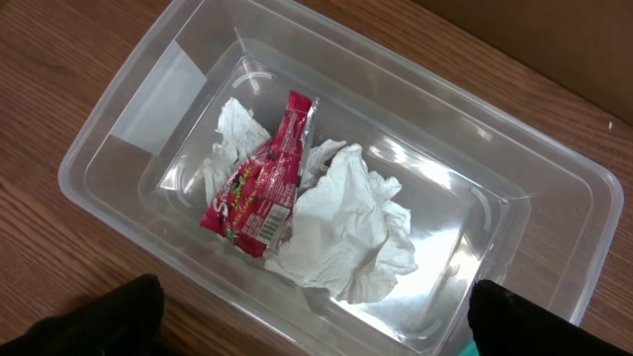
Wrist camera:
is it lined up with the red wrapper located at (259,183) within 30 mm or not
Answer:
no
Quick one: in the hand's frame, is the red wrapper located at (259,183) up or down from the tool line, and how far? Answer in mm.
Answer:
down by 49
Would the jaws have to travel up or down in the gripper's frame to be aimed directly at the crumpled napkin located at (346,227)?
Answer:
down
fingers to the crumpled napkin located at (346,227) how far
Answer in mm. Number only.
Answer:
172
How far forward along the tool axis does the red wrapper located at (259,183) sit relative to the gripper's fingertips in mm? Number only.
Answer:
168
